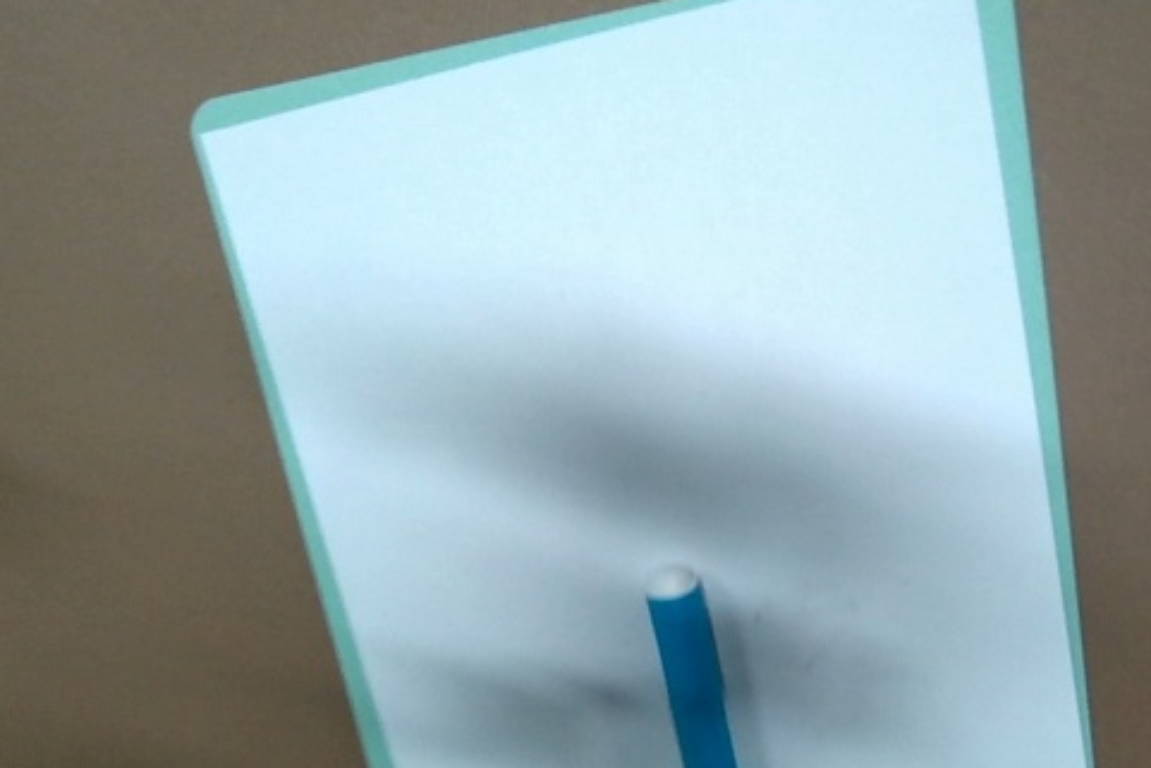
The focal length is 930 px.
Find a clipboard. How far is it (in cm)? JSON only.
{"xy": [623, 295], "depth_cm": 25.9}
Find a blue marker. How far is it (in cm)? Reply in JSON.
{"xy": [676, 596], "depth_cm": 26.6}
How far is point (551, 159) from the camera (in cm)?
25.2
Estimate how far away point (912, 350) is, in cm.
26.0
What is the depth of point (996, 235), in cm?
25.3
